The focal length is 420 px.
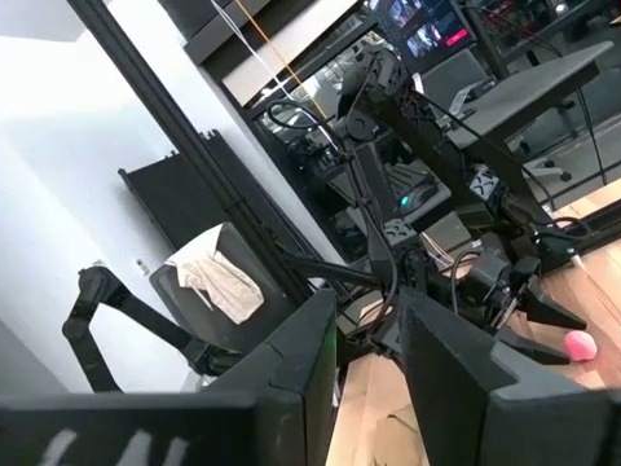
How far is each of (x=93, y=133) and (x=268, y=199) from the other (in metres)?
1.43

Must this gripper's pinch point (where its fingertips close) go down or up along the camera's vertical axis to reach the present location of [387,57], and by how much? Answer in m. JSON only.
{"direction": "up", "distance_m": 0.241}

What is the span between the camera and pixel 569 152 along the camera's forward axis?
3.09m

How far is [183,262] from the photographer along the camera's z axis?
1909mm

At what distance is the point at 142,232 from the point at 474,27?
2689 mm

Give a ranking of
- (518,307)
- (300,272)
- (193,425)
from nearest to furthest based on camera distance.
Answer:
(193,425) → (518,307) → (300,272)

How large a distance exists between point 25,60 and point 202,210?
5.492ft

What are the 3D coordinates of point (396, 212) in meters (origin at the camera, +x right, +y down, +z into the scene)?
(0.109, -0.025, 0.525)

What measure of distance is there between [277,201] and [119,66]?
2.94 metres

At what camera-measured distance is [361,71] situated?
1.759 ft

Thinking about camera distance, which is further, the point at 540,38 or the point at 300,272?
the point at 540,38

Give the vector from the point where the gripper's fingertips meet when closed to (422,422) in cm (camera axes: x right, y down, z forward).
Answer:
(0.6, 2.0, -2.4)

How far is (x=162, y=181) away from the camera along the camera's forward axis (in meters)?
3.33

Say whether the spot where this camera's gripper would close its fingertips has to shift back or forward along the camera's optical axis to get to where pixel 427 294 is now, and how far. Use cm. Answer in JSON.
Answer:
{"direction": "forward", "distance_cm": 41.1}

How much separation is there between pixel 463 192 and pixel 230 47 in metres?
3.27

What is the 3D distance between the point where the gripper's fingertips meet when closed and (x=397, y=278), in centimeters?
42.8

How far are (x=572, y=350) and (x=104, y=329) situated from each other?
127.67 inches

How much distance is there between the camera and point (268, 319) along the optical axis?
76.18 inches

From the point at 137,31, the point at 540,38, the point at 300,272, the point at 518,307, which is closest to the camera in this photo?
the point at 518,307

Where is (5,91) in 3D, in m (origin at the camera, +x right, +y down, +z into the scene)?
(-2.111, -0.984, 3.009)

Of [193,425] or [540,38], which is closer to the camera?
[193,425]

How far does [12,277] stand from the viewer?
3096mm

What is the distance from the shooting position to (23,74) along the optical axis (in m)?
3.14

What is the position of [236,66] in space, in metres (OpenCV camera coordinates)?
(-0.600, -1.354, 3.452)

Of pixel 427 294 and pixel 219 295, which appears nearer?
pixel 427 294

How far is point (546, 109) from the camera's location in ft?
3.38

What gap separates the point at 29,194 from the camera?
2932mm
